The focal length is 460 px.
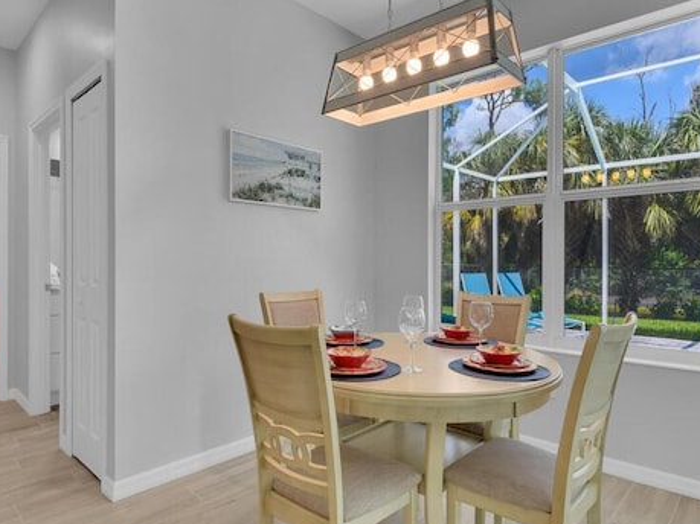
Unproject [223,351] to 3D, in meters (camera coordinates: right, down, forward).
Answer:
(-0.76, 0.54, 2.81)

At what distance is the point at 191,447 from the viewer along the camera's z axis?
2639 mm

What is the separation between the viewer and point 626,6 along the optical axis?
2.61m

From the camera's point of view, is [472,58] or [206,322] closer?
[472,58]

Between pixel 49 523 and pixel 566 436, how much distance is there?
222 centimetres

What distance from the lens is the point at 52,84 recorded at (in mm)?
3085

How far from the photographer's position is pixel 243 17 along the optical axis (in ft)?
9.50

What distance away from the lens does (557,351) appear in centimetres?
288

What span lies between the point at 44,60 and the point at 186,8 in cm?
135

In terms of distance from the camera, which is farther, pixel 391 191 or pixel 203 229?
pixel 391 191

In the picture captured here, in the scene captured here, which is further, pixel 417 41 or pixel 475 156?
pixel 475 156

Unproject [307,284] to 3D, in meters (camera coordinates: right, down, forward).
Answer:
(-0.31, 0.16, 3.35)

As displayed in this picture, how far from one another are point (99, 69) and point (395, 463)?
93.7 inches

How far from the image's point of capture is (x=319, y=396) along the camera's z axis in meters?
1.28

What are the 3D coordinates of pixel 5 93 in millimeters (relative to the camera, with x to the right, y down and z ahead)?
(-2826, -1386, 3788)

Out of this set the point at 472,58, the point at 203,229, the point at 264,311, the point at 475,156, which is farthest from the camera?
the point at 475,156

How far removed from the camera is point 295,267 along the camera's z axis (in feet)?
10.7

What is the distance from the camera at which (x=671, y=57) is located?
102 inches

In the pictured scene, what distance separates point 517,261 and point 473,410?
196 centimetres

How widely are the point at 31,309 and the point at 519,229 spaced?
3.60 m

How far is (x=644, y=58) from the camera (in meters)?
2.67

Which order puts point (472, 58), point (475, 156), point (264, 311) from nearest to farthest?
point (472, 58) < point (264, 311) < point (475, 156)

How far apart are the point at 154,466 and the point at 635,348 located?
8.96 feet
